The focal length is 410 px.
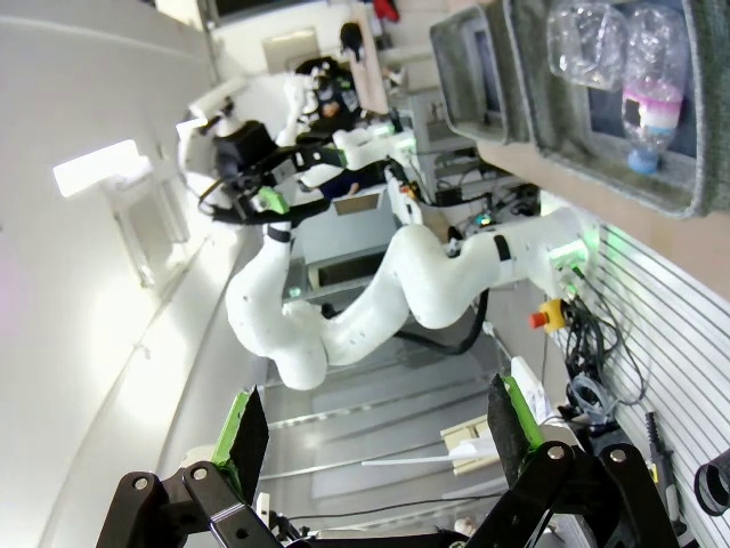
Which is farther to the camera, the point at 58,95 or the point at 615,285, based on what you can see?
the point at 58,95

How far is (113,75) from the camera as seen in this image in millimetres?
2420

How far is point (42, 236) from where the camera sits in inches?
62.70

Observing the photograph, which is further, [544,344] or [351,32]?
[544,344]

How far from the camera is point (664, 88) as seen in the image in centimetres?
26.2

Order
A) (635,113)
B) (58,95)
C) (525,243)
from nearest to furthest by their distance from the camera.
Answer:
(635,113) < (525,243) < (58,95)

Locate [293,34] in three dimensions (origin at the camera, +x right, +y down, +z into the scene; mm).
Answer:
(-905, -3239, 4686)

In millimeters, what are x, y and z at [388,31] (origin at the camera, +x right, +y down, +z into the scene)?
(318, -3234, 4645)

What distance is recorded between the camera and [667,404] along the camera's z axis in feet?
1.90

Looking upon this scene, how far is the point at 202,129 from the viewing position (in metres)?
0.48

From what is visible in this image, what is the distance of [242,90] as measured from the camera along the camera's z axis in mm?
465

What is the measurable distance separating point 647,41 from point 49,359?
2.15 m

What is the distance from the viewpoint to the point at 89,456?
5.038ft

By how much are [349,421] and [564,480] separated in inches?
153.24

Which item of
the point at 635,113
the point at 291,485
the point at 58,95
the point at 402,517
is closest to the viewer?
the point at 635,113

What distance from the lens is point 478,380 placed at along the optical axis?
3905 mm

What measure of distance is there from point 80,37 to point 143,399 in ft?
8.05

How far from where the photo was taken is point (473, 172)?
2337 mm

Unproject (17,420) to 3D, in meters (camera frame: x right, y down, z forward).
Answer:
(-1.399, 0.550, 1.194)

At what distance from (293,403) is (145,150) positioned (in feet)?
9.00

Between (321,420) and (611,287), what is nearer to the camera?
(611,287)

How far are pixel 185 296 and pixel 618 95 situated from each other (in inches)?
119.28

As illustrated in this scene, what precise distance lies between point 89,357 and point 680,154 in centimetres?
226.1
